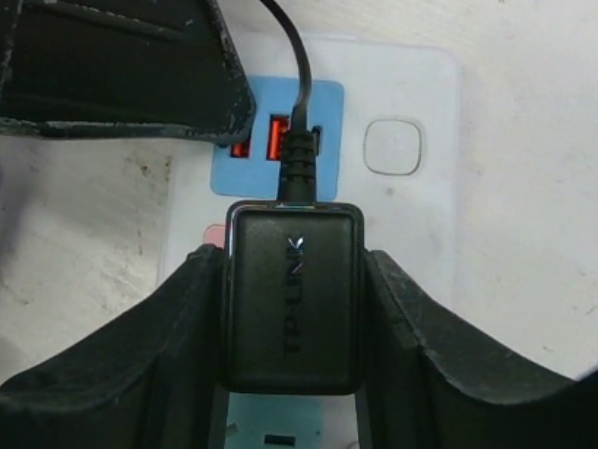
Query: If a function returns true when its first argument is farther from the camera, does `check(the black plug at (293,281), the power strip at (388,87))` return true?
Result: No
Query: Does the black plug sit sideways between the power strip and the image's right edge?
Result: No
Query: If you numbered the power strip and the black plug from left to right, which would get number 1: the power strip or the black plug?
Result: The black plug
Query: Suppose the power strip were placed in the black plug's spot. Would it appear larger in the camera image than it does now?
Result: Yes
